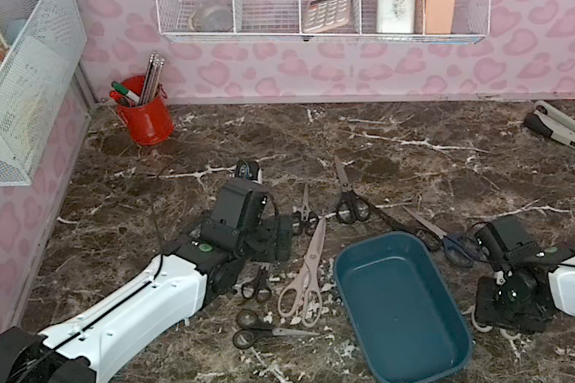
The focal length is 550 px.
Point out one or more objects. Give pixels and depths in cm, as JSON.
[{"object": "large black handled scissors", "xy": [352, 207], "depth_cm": 104.7}, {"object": "black scissors lying sideways", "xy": [244, 337], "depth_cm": 89.1}, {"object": "white paper sheet", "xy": [37, 81], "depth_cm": 88.7}, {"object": "clear tape roll", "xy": [208, 17], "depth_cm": 94.7}, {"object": "small brown calculator", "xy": [332, 9], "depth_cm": 96.3}, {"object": "small dark scissors", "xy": [304, 219], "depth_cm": 103.6}]
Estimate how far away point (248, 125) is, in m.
1.196
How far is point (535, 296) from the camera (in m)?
0.669
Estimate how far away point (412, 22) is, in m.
0.959
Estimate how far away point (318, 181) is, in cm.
109.6
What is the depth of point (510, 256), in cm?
73.1
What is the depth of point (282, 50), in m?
1.173
